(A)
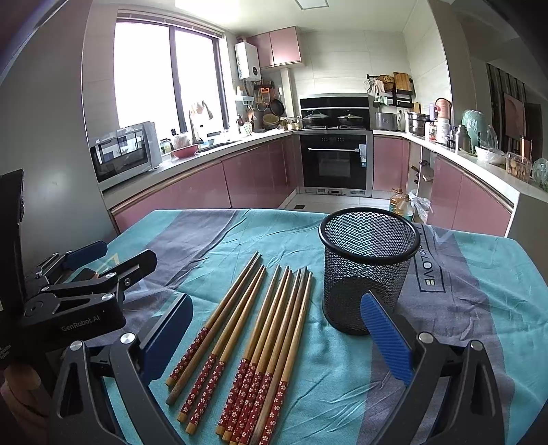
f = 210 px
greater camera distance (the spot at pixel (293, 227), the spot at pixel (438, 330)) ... The spot at pixel (293, 227).
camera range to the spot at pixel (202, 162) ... 102.1 cm.
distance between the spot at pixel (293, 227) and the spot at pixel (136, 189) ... 67.5 cm.
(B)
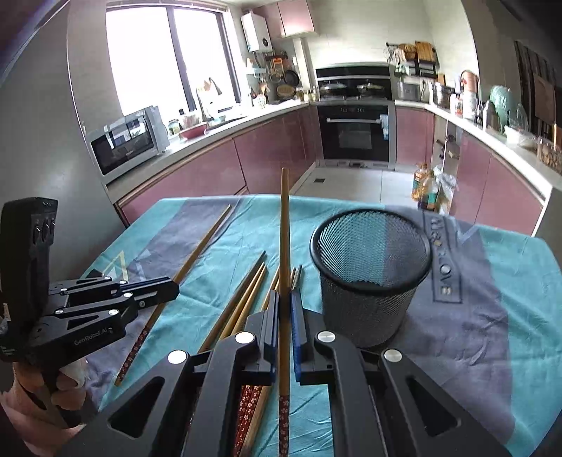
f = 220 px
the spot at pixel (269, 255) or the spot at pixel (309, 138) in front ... The spot at pixel (269, 255).
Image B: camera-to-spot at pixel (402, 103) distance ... 158.9 cm.
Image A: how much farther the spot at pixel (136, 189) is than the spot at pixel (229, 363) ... 51.2 cm.
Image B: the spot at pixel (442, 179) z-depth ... 123.1 cm.
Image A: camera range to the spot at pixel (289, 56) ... 197.0 cm.
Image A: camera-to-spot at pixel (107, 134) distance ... 61.7 cm.
